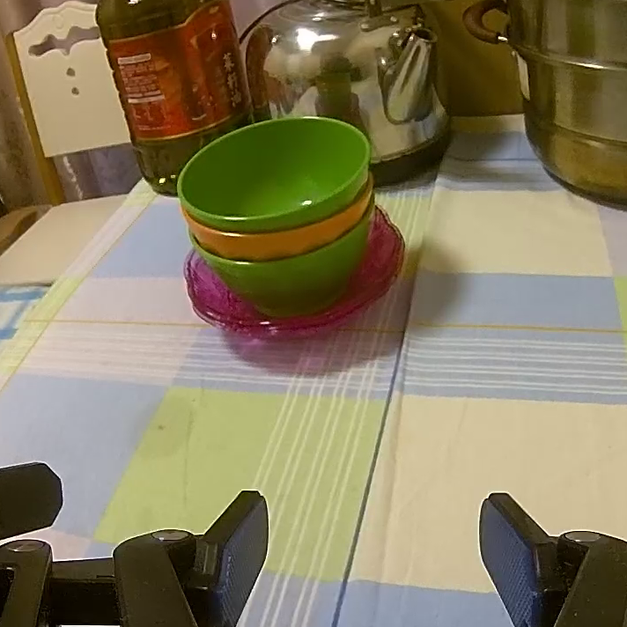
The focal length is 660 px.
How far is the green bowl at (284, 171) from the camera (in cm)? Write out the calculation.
Real size ≈ 14.6 cm
Edge pixels: (178, 189), (369, 160)
Size in pixels = √((369 − 178)² + (189 − 160)²) = 193 px
Distance from the camera = focal length × real size / size in pixels = 660 × 14.6 / 193 = 49.9 cm
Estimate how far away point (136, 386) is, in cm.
50.3
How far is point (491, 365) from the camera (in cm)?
44.8
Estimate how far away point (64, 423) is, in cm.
48.8
